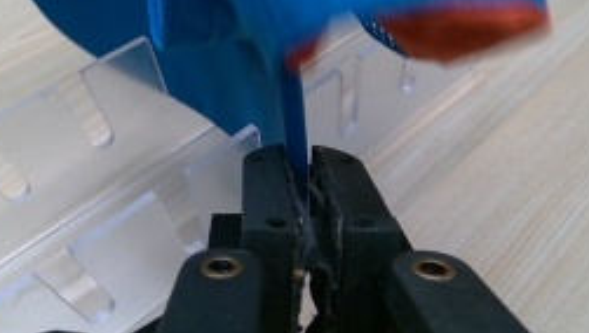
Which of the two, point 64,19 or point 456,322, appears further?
point 64,19

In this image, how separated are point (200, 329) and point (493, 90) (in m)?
0.246

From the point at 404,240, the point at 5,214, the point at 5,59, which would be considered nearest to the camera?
the point at 404,240

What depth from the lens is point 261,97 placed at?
6.04 inches

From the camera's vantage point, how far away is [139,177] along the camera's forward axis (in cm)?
22.6

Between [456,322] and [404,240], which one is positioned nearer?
[456,322]

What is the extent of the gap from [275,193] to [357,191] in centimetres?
1.5

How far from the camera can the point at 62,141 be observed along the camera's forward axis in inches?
7.39

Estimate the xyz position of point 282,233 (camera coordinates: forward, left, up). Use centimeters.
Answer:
(8.0, 0.2, -1.0)

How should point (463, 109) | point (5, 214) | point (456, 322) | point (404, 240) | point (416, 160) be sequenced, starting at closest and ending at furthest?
point (456, 322), point (404, 240), point (5, 214), point (416, 160), point (463, 109)

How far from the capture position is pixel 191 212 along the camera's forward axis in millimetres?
163

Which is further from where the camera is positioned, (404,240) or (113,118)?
(113,118)

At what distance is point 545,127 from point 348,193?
0.196m

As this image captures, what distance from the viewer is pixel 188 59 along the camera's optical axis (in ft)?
0.614

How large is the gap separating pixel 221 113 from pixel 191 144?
51 mm

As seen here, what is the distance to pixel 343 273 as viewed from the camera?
8.1cm

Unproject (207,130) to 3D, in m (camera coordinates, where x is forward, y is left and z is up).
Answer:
(0.244, 0.042, 0.018)

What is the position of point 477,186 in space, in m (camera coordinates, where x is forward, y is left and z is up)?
(0.231, -0.080, -0.009)

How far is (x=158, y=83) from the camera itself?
207 mm

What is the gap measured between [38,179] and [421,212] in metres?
0.157

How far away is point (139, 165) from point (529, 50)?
220 millimetres

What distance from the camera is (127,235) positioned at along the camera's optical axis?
145 mm

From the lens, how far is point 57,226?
20.9 centimetres
